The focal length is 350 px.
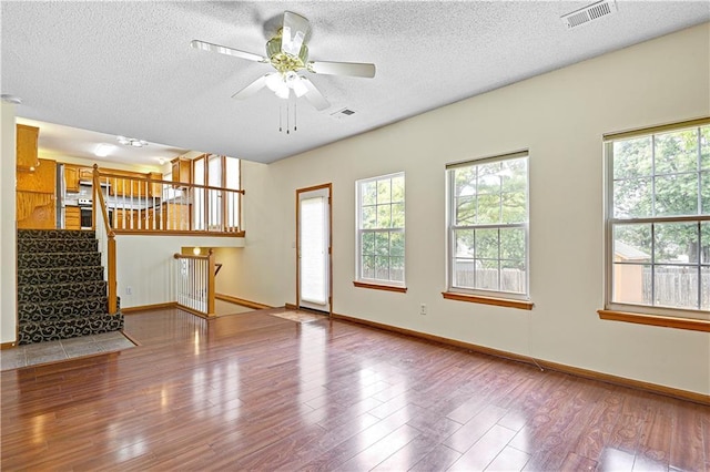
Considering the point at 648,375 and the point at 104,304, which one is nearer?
the point at 648,375

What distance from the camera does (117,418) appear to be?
2.38 metres

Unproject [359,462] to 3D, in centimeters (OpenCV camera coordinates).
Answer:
(3, 124, 192)

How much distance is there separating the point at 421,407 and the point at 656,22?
3277mm

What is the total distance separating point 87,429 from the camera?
2230mm

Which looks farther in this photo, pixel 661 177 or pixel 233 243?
pixel 233 243

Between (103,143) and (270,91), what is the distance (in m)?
5.86

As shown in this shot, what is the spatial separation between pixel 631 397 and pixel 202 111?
196 inches

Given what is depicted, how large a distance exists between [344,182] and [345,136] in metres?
0.68

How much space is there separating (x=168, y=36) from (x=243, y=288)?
18.6ft

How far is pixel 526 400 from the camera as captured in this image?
2656mm

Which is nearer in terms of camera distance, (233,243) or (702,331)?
(702,331)

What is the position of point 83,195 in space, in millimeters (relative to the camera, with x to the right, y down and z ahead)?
(-6439, -961, 8367)

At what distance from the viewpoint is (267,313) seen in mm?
5938

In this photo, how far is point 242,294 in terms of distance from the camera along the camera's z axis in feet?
25.0

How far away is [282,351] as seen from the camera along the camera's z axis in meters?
3.84

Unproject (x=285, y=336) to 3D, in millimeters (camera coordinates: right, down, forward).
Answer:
(-880, 1274, 4473)

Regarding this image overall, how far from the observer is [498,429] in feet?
7.39

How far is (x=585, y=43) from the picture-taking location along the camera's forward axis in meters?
2.82

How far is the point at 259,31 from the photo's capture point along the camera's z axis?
2.59 m

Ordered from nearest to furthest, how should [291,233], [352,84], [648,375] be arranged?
[648,375] < [352,84] < [291,233]

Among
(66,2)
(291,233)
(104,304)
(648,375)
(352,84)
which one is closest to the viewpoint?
(66,2)

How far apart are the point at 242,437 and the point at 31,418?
1.49 m
